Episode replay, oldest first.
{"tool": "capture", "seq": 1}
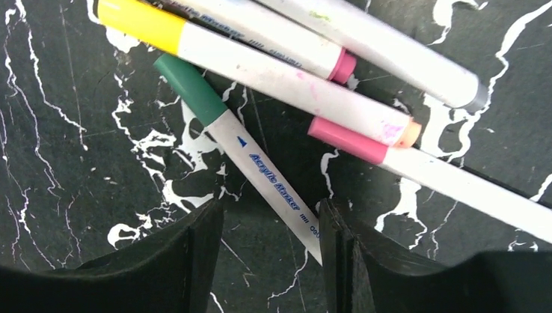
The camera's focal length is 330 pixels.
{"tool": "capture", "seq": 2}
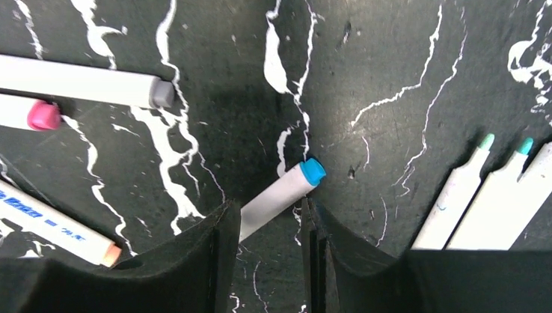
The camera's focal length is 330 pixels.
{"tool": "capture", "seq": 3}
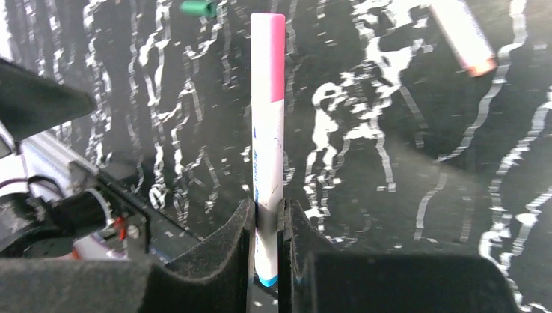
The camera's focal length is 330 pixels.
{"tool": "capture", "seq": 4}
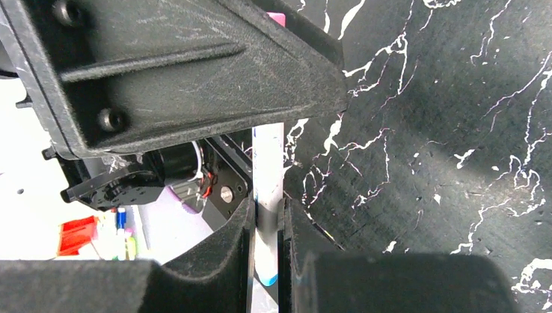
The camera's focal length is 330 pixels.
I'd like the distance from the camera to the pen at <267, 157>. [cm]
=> 13.3 cm
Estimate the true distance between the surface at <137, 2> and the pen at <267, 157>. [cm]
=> 6.9 cm
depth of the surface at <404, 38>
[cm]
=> 22.4 cm
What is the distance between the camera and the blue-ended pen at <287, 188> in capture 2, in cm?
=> 14.7 cm
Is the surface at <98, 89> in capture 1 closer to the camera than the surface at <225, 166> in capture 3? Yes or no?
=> yes
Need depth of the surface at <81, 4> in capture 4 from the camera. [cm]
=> 9.4 cm
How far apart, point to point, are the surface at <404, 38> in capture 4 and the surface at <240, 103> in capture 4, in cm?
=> 17.1 cm
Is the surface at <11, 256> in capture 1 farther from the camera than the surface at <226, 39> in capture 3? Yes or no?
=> no
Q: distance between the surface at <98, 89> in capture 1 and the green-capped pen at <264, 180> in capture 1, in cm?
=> 8.2 cm
